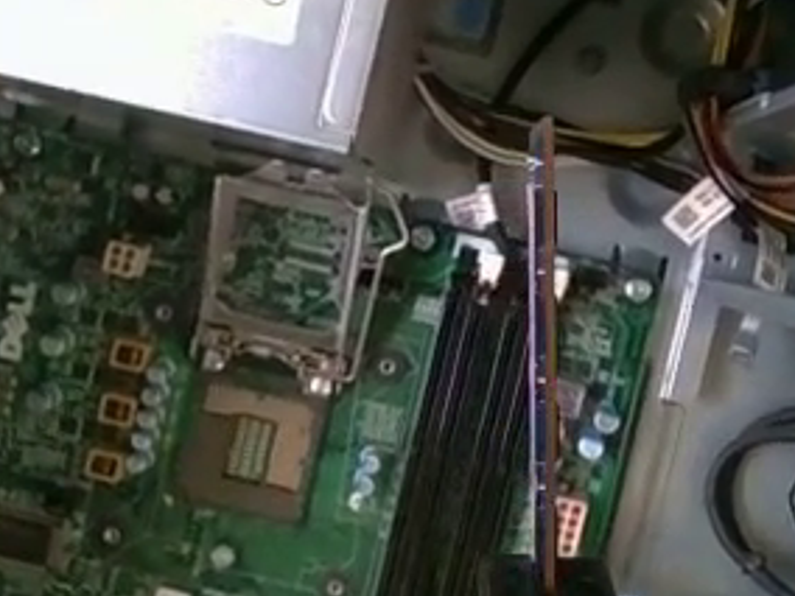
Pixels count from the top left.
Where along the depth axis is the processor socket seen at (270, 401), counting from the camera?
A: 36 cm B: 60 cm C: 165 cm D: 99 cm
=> A
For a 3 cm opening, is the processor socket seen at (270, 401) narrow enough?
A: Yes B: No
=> B
